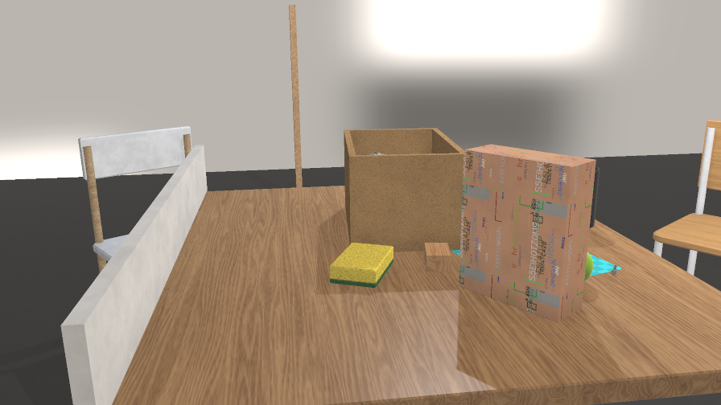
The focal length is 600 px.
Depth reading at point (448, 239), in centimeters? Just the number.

104.7

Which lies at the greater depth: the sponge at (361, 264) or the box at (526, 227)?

sponge

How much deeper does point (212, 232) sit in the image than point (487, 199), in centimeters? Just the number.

33.0

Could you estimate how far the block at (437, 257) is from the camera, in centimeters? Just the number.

95.1

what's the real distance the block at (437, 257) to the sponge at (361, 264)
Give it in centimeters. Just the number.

12.6

